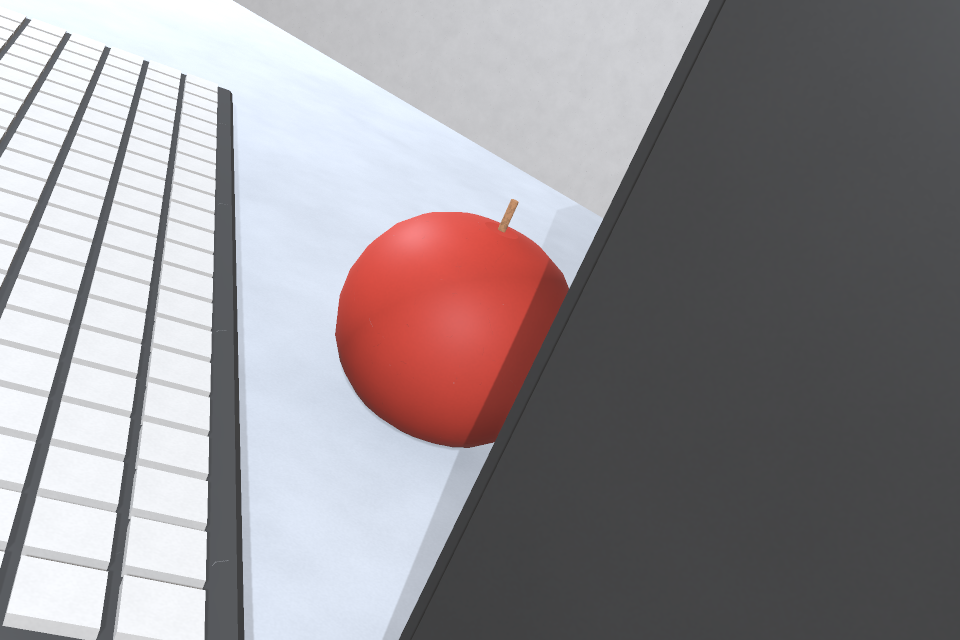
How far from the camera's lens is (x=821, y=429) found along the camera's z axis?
0.141 m

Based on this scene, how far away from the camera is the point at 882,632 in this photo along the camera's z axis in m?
0.143

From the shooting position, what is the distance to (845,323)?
13.8cm

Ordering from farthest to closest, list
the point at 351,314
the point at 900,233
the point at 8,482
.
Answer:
the point at 351,314 → the point at 8,482 → the point at 900,233

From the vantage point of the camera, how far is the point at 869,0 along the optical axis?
0.130m

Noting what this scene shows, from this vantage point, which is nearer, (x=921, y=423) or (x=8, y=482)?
(x=921, y=423)

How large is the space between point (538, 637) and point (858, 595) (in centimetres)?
4.7

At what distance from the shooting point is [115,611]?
0.677 ft

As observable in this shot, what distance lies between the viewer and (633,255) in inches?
5.78

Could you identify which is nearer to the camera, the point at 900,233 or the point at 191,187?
the point at 900,233

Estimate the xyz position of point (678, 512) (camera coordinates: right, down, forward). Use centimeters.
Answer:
(2.7, 2.7, 15.1)

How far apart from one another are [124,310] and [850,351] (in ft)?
0.733

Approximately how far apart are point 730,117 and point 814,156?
1.2cm

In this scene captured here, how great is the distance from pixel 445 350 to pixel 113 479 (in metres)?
0.103

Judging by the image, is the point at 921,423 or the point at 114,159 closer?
the point at 921,423

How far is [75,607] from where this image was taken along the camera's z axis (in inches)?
7.83

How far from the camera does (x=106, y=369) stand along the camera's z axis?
277 mm

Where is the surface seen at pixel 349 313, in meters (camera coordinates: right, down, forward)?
(-0.039, -0.002, 0.325)

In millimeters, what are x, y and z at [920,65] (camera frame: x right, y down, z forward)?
(52, -30, 129)

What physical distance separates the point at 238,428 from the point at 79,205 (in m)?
0.120

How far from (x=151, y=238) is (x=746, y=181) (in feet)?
0.855

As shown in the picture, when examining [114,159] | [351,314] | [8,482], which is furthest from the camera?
[114,159]

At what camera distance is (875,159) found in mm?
133
